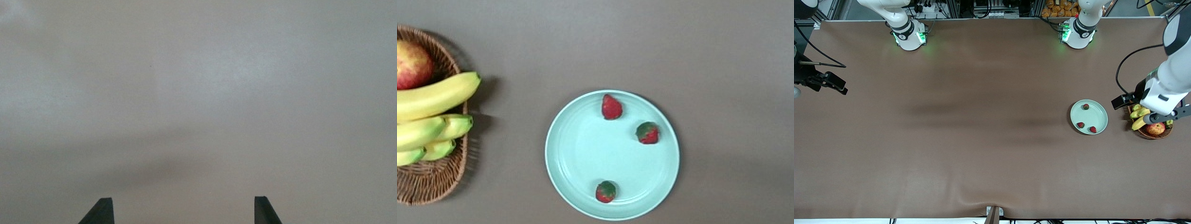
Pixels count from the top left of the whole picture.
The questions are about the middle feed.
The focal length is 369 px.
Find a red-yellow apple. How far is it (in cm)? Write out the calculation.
Location: (402, 64)
Endpoints: (403, 40), (403, 89)
Size in pixels = 89 - 40 = 49 px
True size ≈ 6.8 cm
Distance = focal length * true size / size in pixels = 369 * 6.8 / 49 = 51.2 cm
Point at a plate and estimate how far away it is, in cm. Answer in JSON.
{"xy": [582, 161], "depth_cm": 57.0}
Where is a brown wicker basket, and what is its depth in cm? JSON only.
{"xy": [415, 176], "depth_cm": 60.3}
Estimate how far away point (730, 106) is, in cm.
53.0
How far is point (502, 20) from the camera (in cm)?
54.5
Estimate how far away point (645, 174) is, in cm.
56.0
